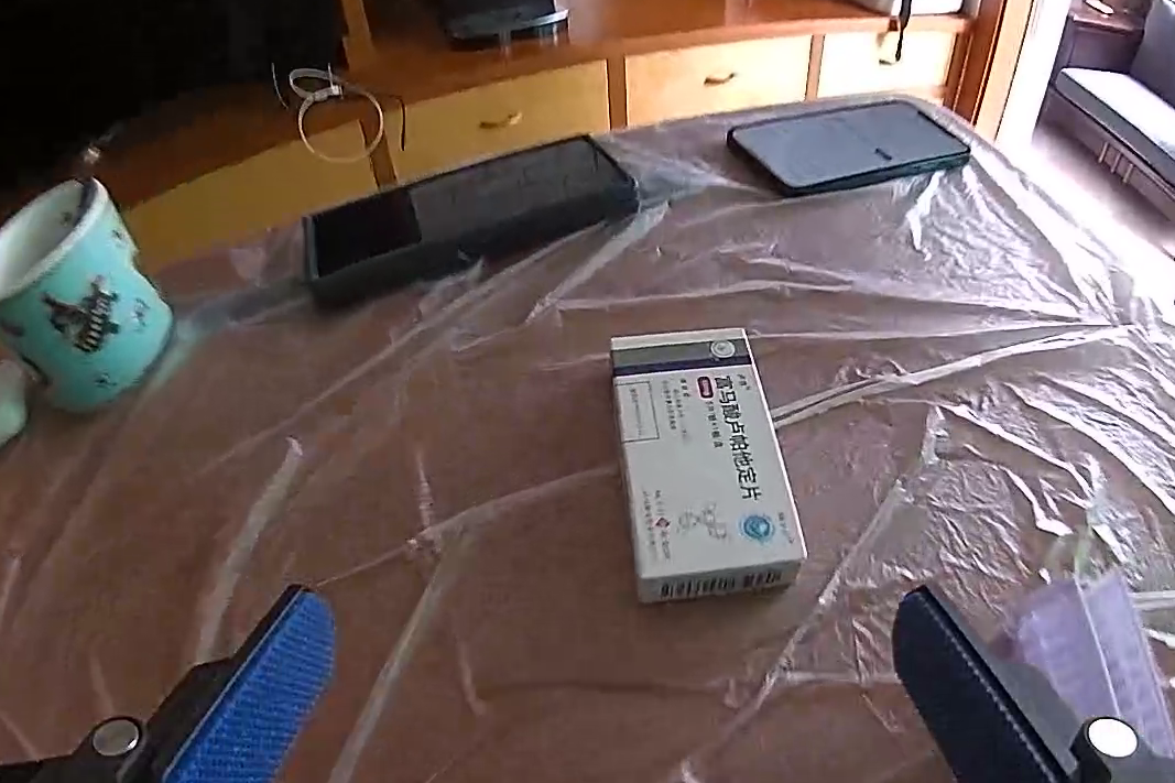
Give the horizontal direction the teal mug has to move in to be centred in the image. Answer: right
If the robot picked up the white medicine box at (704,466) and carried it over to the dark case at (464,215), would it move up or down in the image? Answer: up
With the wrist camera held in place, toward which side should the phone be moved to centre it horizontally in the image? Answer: left
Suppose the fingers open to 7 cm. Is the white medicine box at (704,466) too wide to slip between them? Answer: Nope.
